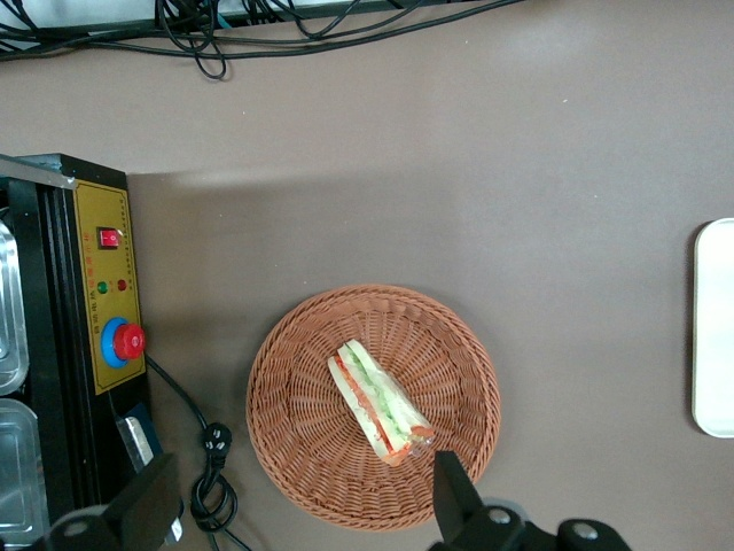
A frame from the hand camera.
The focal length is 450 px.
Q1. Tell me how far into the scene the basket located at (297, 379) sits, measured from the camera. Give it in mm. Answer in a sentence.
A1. Looking through the camera, the basket located at (297, 379) is about 551 millimeters away.

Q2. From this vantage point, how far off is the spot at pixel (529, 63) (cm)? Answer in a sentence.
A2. The spot at pixel (529, 63) appears at a camera distance of 53.9 centimeters.

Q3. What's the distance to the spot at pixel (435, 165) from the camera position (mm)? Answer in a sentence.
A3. The camera sees the spot at pixel (435, 165) at a depth of 551 millimeters.

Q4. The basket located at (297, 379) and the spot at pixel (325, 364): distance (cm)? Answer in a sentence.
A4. The distance from the basket located at (297, 379) to the spot at pixel (325, 364) is 3.9 centimeters.

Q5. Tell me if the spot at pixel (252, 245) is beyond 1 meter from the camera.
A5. No.

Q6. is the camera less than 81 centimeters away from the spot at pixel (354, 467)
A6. Yes.

